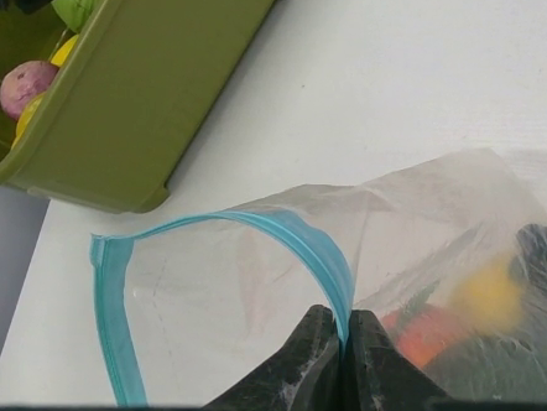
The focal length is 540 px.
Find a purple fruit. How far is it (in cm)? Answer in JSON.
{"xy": [27, 82], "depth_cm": 56.1}
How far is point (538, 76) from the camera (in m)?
0.397
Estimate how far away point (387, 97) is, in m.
0.459
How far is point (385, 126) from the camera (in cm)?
45.4
